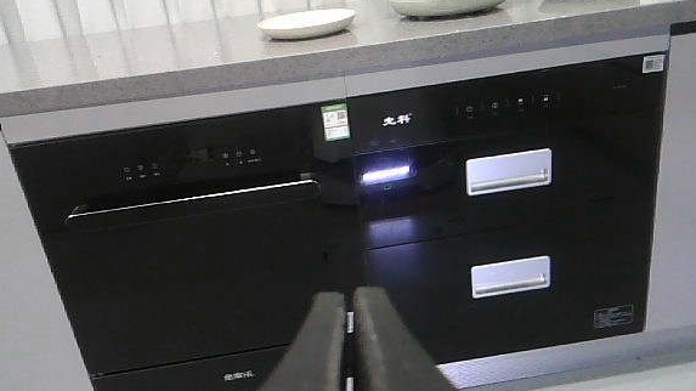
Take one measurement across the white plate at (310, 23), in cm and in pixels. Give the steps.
Physical span ~ 16.9 cm
Opposite edges: (263, 30), (352, 18)
Span in the image = sqrt((352 - 263)**2 + (30 - 18)**2) = 90 px
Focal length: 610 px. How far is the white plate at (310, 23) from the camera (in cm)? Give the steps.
Distance from the camera = focal length * physical span / span in the image = 610 * 16.9 / 90 = 114.5 cm
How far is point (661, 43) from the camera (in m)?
1.083
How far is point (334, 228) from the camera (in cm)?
116.6
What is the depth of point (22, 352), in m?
1.192
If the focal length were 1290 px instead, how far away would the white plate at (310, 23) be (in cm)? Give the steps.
Distance from the camera = focal length * physical span / span in the image = 1290 * 16.9 / 90 = 242.2 cm
